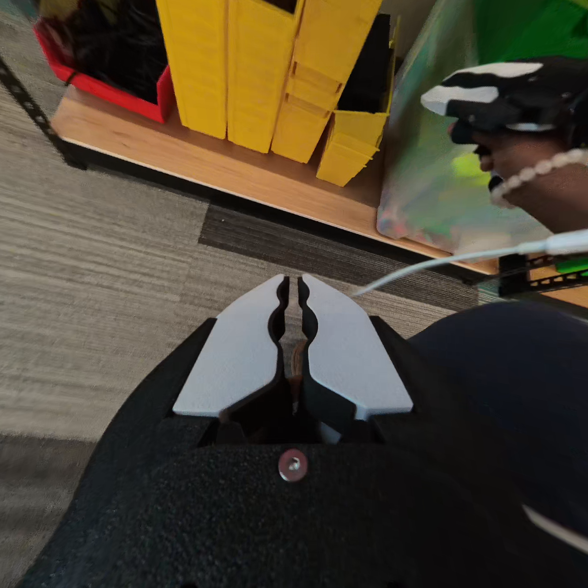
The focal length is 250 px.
At what distance from the camera does the surface at column 488, row 254 appear? In inches, please. Return JSON.
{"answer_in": 24.7}

How far into the scene is the surface at column 516, row 340, counting from the camera? In inches, please. Return JSON.
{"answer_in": 4.8}

The surface at column 182, row 428 is how far from the camera? In inches, please. Return JSON.
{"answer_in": 2.4}

Check whether the surface at column 450, row 363 lies at a greater depth than the surface at column 55, row 105. Return JSON.
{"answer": false}

What depth does the camera see the surface at column 422, row 222 at? In inches, please. Return JSON.
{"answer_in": 22.6}

Where along the depth axis is the surface at column 515, row 340, counting from the camera? In inches, please. Return JSON.
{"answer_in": 4.8}

Please compute the straight-line distance between the surface at column 516, row 340 and the surface at column 450, row 363. In inches, please. Return JSON.
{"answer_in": 1.2}

